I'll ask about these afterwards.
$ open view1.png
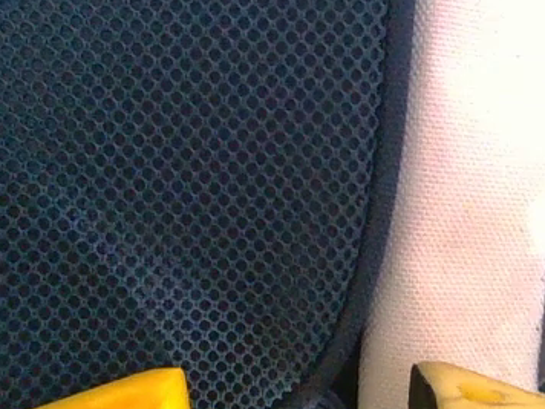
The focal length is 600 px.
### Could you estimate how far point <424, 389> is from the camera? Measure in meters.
About 0.083 m

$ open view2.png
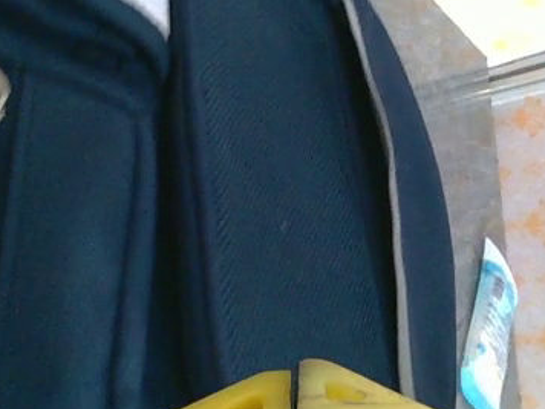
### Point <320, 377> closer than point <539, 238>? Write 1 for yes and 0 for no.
1

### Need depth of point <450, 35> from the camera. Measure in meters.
About 0.663 m

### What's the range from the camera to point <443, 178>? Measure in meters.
About 0.580 m

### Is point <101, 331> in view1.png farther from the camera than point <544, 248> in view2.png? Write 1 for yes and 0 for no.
0

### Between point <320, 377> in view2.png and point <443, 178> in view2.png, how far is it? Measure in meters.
About 0.523 m

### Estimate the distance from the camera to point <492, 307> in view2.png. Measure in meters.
About 0.590 m

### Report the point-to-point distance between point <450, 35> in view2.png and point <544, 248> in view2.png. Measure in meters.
About 0.288 m

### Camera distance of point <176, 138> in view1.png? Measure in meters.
About 0.088 m

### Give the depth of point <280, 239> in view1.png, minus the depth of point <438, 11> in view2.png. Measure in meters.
-0.554 m

